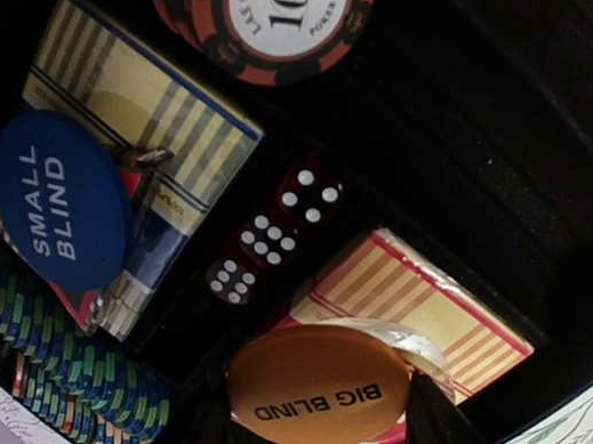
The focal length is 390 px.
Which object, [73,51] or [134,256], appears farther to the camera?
[134,256]

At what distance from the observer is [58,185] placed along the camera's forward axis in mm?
81

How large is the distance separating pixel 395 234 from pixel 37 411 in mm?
176

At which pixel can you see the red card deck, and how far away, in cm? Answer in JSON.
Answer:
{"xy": [449, 314], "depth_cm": 9.5}

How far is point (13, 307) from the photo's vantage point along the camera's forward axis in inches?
4.58

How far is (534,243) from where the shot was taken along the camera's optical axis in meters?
0.088

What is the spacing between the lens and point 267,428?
0.100 m

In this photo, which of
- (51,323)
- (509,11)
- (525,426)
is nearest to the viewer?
(509,11)

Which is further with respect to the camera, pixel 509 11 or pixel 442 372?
pixel 442 372

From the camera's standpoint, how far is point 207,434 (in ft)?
0.253

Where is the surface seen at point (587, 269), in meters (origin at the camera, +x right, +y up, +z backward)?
(0.082, -0.015, -0.088)

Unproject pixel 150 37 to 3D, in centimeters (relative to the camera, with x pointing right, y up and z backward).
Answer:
(-3.3, 4.0, -7.6)

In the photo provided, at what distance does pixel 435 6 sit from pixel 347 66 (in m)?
0.024

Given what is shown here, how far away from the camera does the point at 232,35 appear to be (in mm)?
69

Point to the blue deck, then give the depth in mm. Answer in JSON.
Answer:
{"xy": [155, 116], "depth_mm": 85}

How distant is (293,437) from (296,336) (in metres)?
0.036

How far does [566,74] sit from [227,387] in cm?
11.8

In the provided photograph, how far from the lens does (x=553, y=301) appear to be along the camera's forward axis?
0.308ft

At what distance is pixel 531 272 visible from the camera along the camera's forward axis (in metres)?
0.091
